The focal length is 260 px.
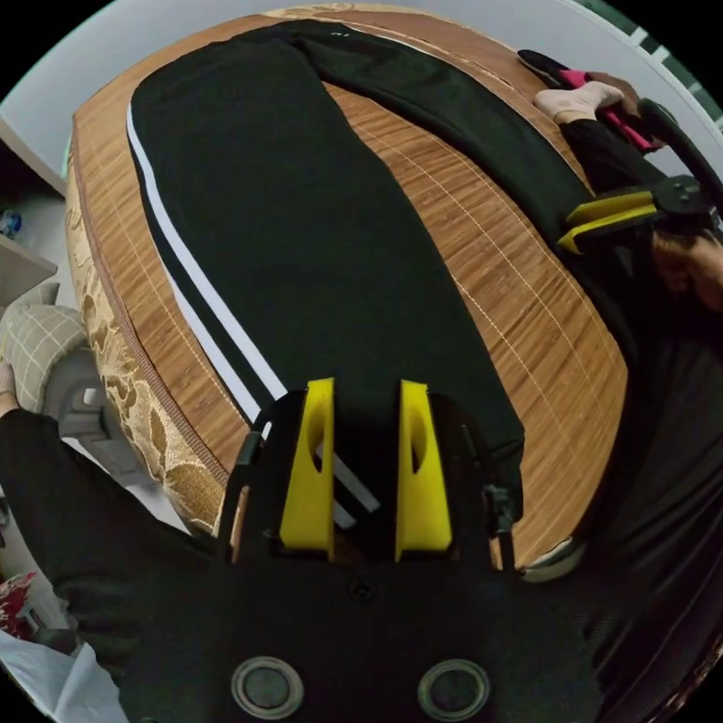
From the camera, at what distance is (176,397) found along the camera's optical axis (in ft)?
0.634

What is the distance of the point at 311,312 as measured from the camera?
0.686 feet

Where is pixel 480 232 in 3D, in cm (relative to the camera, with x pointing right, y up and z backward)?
(13.3, 14.7, -25.5)

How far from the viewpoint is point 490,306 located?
0.240 metres

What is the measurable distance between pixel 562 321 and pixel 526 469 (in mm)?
177

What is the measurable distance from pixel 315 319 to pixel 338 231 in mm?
90

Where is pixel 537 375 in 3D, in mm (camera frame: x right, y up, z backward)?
(187, -10, -236)

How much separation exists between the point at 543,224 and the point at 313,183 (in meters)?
0.287

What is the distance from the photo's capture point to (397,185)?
244mm

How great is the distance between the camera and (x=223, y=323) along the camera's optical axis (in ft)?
0.661

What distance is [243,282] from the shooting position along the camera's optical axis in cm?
20.7

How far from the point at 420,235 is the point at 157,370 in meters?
0.279

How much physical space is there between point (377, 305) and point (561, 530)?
13.76 inches

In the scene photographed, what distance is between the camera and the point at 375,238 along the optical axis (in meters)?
0.227

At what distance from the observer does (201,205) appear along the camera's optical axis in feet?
0.702

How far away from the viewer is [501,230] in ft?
0.852

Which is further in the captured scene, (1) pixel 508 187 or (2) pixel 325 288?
(1) pixel 508 187

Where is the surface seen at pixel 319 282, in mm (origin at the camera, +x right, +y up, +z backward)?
(-36, 68, -214)

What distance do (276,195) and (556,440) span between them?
395 millimetres

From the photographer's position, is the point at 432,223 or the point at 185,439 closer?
the point at 185,439
